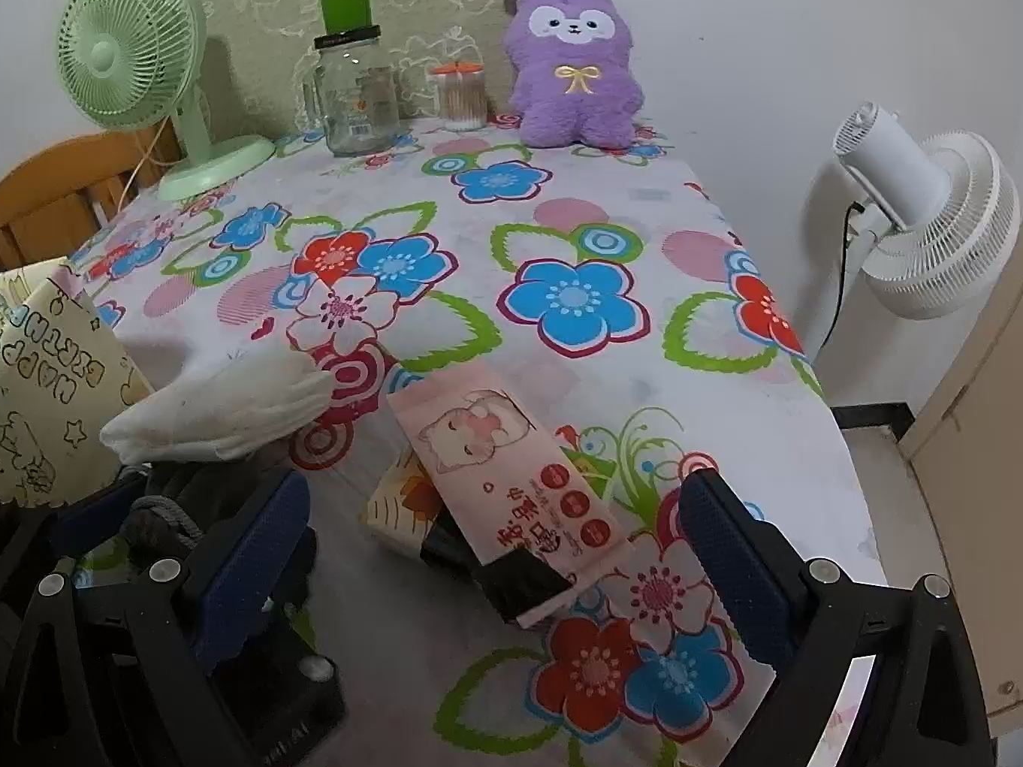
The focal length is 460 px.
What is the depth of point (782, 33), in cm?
41.9
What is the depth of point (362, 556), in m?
0.147
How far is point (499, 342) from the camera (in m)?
0.225
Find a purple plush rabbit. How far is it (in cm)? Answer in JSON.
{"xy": [569, 42], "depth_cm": 38.9}
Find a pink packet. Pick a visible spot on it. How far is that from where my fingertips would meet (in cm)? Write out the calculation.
Where the fingertips would meet: pixel (496, 470), depth ≈ 12.9 cm
Pink packet: pixel (506, 483), depth ≈ 13.3 cm
Forward = object depth − fingertip depth = 13.3 − 12.9 = 0.4 cm
Right of the fingertips ≈ 0.3 cm
Down from the fingertips ≈ 0.5 cm
Distance = √(forward² + right² + down²) = √(0.4² + 0.3² + 0.5²) = 0.7 cm
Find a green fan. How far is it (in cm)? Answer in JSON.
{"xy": [140, 83], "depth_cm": 31.9}
